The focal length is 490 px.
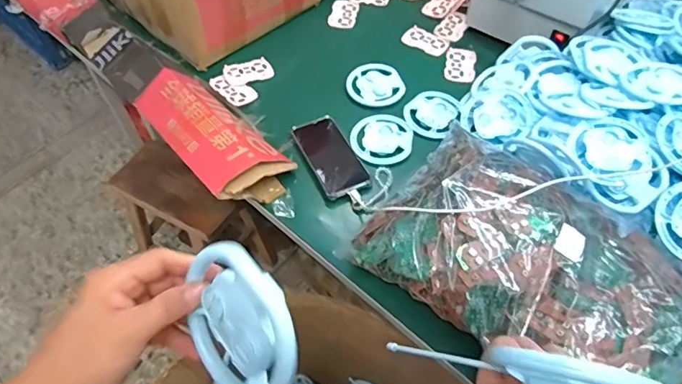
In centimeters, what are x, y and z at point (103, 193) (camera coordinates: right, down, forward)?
(-81.8, 0.5, 167.3)

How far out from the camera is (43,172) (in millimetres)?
1721

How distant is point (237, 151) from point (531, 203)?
16.28 inches

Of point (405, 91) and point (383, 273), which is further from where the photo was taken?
point (405, 91)

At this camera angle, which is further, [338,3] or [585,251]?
[338,3]

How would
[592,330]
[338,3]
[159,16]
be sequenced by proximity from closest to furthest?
1. [592,330]
2. [159,16]
3. [338,3]

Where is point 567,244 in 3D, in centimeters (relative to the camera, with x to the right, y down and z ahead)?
(26.7, 6.2, 58.0)

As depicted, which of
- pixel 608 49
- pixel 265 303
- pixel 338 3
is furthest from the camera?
pixel 338 3

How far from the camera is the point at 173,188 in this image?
3.746 feet

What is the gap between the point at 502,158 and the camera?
26.65 inches

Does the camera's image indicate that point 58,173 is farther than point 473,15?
Yes

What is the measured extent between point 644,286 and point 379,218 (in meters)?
0.324

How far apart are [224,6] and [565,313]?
2.356 ft

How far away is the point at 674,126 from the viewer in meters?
0.693

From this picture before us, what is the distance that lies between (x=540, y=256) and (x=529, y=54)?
1.371 ft

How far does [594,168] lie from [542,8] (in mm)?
329

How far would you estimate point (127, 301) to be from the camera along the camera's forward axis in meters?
0.325

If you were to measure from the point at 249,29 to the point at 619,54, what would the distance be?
2.119 feet

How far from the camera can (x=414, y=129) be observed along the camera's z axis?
2.735 ft

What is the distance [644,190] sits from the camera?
66.4 cm

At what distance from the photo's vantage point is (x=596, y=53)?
0.787 meters

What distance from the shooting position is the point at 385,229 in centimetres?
63.8

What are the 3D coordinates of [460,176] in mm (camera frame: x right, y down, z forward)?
(161, -21, 659)
